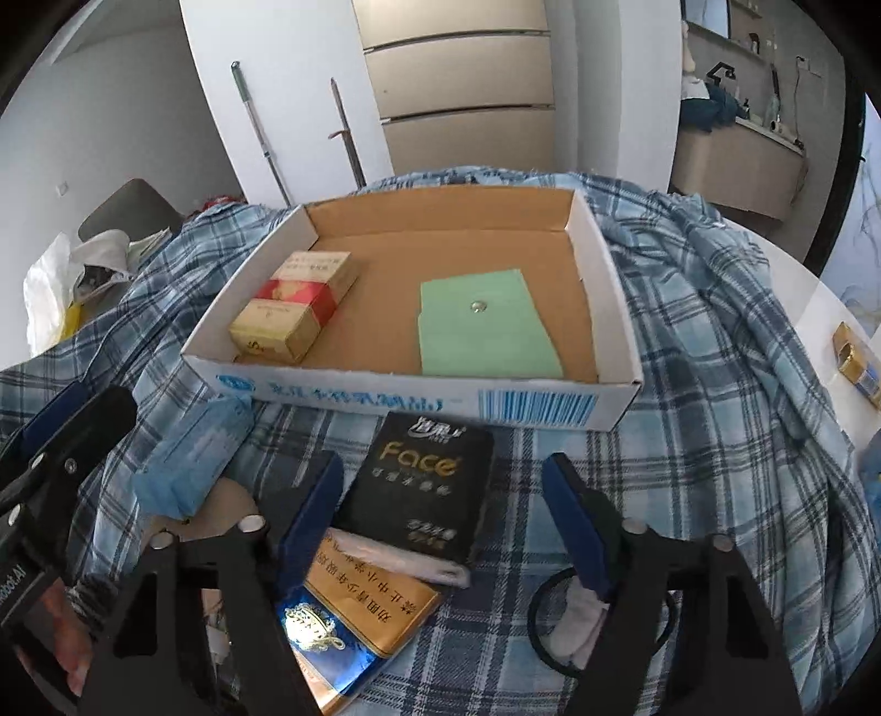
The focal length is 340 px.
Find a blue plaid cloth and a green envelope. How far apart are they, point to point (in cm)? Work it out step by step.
Blue plaid cloth: pixel (716, 331), depth ~ 16.0 cm
Green envelope: pixel (485, 331), depth ~ 18.7 cm
Difference in the image plane ~ 15.0 cm
Depth difference = 18.7 - 16.0 = 2.7 cm
Distance = sqrt(difference in the image plane**2 + depth difference**2) = sqrt(15.0**2 + 2.7**2) = 15.2 cm
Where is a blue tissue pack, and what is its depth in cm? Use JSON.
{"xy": [193, 457], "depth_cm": 12.3}
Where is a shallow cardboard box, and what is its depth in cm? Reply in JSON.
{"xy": [419, 394], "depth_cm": 14.1}
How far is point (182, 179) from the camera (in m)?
1.992
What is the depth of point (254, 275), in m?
0.220
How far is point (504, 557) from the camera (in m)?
0.121
